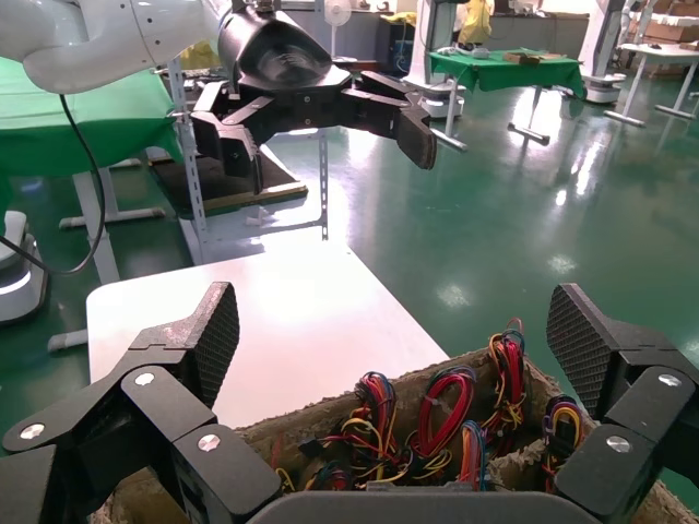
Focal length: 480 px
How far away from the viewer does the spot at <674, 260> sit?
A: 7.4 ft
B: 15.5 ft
A: 7.4 ft

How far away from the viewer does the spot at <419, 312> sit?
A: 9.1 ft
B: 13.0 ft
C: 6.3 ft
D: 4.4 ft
C: 6.3 ft

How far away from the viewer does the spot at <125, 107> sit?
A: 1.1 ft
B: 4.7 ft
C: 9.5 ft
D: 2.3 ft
B: 4.7 ft

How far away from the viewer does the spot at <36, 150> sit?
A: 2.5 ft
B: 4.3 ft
B: 4.3 ft

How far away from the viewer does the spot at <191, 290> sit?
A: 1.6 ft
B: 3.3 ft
B: 3.3 ft

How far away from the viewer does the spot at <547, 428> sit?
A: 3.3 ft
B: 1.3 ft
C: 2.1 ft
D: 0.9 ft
B: 1.3 ft

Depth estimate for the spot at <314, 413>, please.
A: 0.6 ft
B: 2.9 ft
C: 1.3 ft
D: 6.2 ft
C: 1.3 ft

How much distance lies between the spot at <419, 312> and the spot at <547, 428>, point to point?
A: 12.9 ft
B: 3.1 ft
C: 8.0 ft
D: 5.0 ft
D: 5.0 ft

